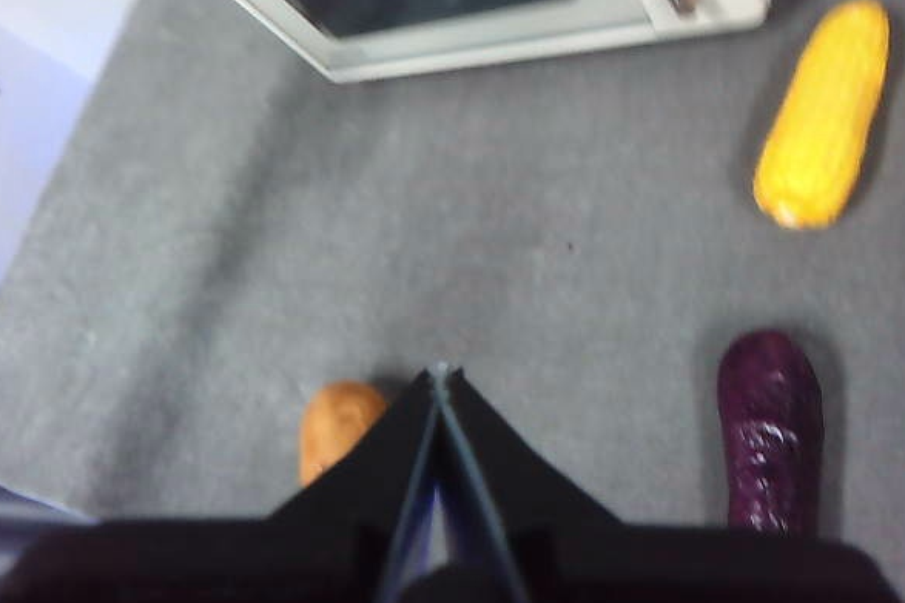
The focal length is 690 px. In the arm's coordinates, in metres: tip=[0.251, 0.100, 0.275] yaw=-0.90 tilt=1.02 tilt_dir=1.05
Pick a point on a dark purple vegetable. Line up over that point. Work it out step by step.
Dark purple vegetable: pixel (770, 412)
Where the gripper would land: (733, 558)
Gap right in the picture ≈ 0.035 m
Gap up in the picture ≈ 0.052 m
Picture right, in the arm's axes = (cos(yaw), sin(yaw)) = (cos(-0.90), sin(-0.90)) = (0.622, -0.783)
Picture up, in the arm's axes = (-sin(yaw), cos(yaw)) = (0.783, 0.622)
Move = gap right × picture right + gap up × picture up = 0.035 × (0.622, -0.783) + 0.052 × (0.783, 0.622) = (0.062, 0.005) m
New position = tip + move = (0.251, 0.100) + (0.062, 0.005) = (0.313, 0.105) m
Distance to move = √(0.062² + 0.005²) = 0.062 m
Already lined up (within 0.02 m)? 0.062 ≥ 0.02, so no
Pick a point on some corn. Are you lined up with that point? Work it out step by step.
Corn: pixel (808, 168)
Where the gripper would land: (733, 558)
Gap right in the picture ≈ 0.078 m
Gap up in the picture ≈ 0.166 m
Picture right, in the arm's axes = (cos(yaw), sin(yaw)) = (cos(-0.90), sin(-0.90)) = (0.622, -0.783)
Picture up, in the arm's axes = (-sin(yaw), cos(yaw)) = (0.783, 0.622)
Move = gap right × picture right + gap up × picture up = 0.078 × (0.622, -0.783) + 0.166 × (0.783, 0.622) = (0.178, 0.042) m
New position = tip + move = (0.251, 0.100) + (0.178, 0.042) = (0.429, 0.142) m
Distance to move = √(0.178² + 0.042²) = 0.183 m
Lined up (within 0.02 m)? 0.183 ≥ 0.02, so no
